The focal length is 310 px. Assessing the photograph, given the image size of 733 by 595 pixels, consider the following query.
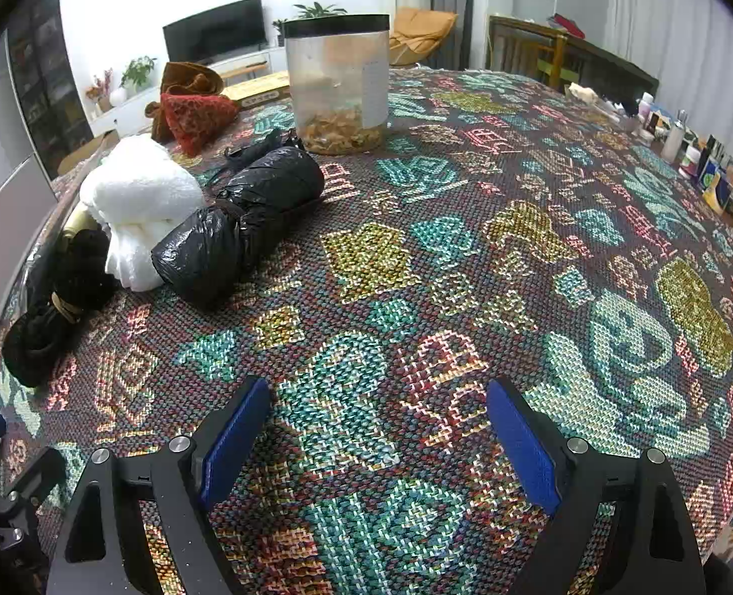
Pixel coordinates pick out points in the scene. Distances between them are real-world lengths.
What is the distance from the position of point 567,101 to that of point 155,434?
683 mm

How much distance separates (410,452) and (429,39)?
2183 mm

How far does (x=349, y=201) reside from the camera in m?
0.19

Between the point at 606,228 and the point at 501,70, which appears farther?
the point at 501,70

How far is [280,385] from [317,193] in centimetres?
11.2

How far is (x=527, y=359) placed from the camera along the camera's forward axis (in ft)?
0.38

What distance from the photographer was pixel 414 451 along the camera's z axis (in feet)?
0.33

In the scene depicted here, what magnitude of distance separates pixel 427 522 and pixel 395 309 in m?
0.09

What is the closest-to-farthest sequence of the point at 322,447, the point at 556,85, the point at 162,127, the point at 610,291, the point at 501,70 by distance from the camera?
the point at 322,447, the point at 610,291, the point at 162,127, the point at 556,85, the point at 501,70

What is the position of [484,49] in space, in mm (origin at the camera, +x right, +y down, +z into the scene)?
(854, -1820, 1601)

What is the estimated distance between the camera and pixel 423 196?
0.616 feet

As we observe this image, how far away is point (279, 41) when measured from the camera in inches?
72.69

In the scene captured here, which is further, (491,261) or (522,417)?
(491,261)

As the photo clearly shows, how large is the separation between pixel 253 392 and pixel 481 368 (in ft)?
0.29

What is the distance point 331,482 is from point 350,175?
186mm

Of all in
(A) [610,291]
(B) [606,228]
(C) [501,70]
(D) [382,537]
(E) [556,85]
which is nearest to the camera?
(D) [382,537]

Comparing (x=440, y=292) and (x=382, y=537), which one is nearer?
(x=382, y=537)

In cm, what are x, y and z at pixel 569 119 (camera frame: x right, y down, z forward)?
(29.0, -25.7, 31.8)

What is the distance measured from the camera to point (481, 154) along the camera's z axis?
228mm

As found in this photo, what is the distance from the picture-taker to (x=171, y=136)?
29.0cm

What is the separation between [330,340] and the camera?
129 mm

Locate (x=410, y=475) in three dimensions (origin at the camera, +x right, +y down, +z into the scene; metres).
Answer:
(0.015, 0.062, 0.094)

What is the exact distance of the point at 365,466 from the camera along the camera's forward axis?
0.317 ft
